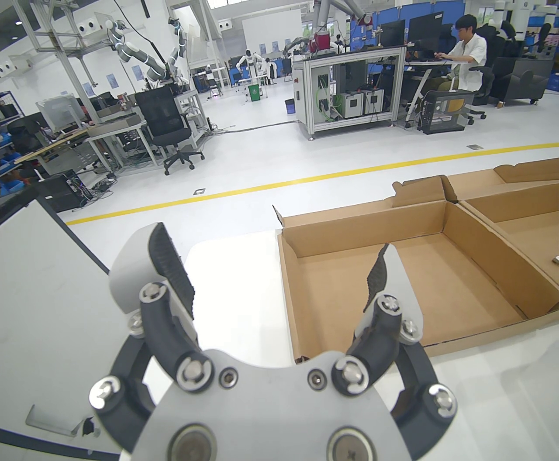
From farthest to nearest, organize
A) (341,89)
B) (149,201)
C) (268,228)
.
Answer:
1. (341,89)
2. (149,201)
3. (268,228)

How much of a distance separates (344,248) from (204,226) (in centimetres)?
158.9

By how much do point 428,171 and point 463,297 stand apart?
210.2cm

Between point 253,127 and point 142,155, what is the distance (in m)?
2.073

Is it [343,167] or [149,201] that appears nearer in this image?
[343,167]

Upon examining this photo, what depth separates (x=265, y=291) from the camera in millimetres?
376

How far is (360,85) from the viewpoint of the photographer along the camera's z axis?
3159 mm

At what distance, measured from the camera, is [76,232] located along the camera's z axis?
2135 mm

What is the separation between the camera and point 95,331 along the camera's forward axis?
1.503 feet

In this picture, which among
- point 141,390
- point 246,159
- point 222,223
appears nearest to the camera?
point 141,390

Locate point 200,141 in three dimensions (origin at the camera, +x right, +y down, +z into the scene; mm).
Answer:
(-1336, -1713, 3824)

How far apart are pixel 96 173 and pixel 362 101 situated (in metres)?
4.444

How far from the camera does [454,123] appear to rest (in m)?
2.470

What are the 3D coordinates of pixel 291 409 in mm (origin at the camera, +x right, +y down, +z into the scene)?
(5, 46, 53)

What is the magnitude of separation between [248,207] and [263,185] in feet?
1.257

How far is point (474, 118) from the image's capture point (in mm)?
2716

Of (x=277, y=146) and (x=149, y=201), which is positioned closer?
(x=149, y=201)

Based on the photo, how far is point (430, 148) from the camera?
221.7cm

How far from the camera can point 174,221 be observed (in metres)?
1.951

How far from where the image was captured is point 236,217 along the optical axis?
1828 mm

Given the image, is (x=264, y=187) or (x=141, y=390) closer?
(x=141, y=390)

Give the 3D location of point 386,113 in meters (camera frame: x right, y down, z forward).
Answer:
(1.653, -1.736, 2.933)
